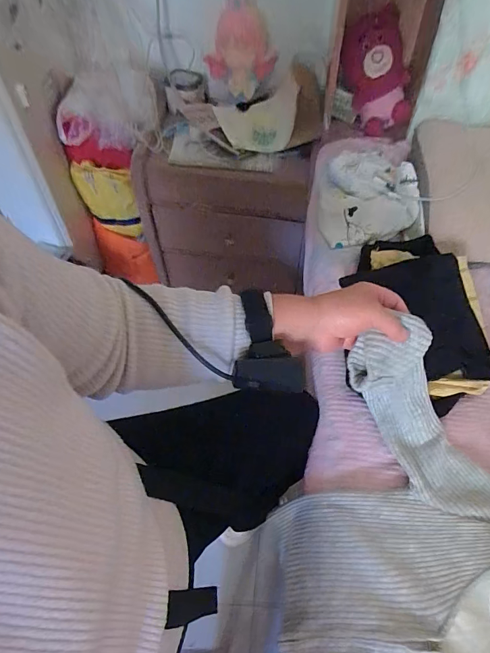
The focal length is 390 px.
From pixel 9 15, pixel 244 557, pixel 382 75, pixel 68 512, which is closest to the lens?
pixel 68 512

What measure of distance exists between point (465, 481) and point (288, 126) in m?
0.893

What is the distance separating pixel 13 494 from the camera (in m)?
0.239

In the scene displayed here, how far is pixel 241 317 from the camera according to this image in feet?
1.292

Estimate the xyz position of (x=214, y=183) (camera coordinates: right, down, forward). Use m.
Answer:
(-0.059, -0.309, 1.053)

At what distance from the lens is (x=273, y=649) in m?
0.700

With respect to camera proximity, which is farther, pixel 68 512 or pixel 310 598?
pixel 310 598

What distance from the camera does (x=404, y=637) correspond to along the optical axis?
14.41 inches

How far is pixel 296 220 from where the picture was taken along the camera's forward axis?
102.2cm

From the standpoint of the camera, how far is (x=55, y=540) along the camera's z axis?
0.822ft

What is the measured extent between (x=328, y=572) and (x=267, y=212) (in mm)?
832

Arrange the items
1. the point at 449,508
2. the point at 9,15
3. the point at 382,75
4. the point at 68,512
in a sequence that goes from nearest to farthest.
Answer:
the point at 68,512
the point at 449,508
the point at 9,15
the point at 382,75

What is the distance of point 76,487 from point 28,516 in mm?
33

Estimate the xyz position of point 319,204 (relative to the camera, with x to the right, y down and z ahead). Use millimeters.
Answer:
(169, -237, 904)

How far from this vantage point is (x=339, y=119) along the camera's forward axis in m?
1.165

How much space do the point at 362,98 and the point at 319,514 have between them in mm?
1027

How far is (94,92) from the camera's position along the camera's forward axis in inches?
39.88

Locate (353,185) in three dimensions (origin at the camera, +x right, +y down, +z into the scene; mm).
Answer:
(239, -274, 900)

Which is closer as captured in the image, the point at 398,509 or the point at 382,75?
the point at 398,509

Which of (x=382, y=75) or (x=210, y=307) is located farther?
(x=382, y=75)

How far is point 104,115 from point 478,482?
1070mm

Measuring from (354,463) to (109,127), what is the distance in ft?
3.074

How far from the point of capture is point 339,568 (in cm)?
43.2
